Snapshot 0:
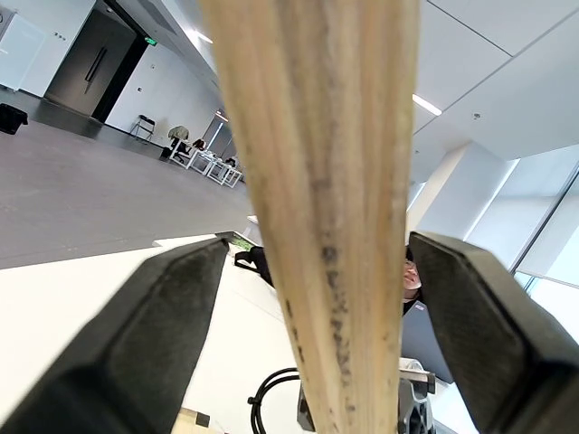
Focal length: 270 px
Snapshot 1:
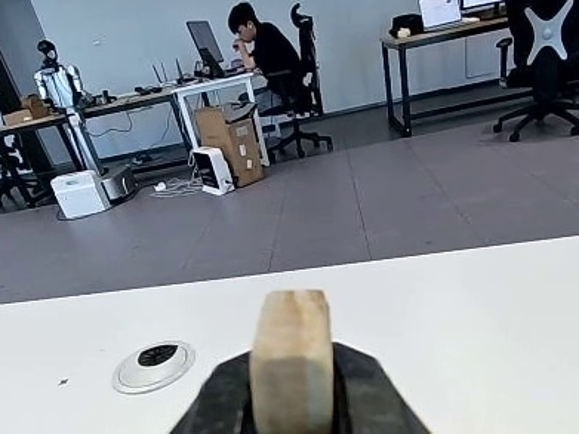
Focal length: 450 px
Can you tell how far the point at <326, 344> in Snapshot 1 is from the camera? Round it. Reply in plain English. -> The range from the camera to the point at <326, 344> in Snapshot 1 is 7 cm.
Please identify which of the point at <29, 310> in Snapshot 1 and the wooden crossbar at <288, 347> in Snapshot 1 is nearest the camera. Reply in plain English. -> Checking the point at <29, 310> in Snapshot 1 against the wooden crossbar at <288, 347> in Snapshot 1, the one with less depth is the wooden crossbar at <288, 347> in Snapshot 1.
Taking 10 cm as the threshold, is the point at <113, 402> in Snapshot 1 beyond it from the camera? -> Yes.
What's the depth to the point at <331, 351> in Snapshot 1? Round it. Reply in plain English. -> The point at <331, 351> in Snapshot 1 sits 7 cm from the camera.
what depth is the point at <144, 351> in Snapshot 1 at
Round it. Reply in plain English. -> As far as I can tell, the point at <144, 351> in Snapshot 1 is 33 cm from the camera.
